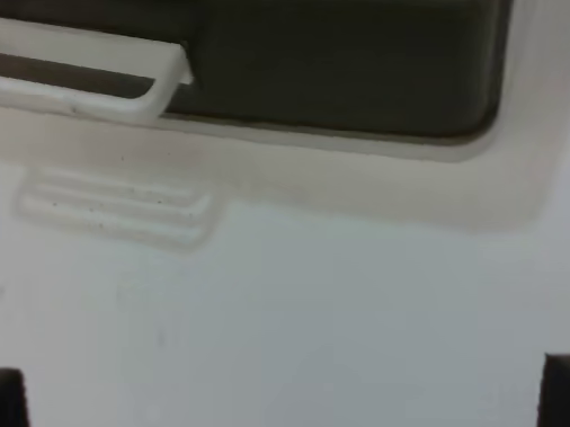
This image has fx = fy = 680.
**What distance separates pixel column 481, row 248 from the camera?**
26.0 cm

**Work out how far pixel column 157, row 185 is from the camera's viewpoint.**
30.1 cm

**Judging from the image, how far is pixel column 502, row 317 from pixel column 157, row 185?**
15.4 cm

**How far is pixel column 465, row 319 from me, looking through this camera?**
24.7 cm

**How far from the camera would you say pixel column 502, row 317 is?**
24.5 cm

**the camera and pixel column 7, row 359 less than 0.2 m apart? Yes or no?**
no

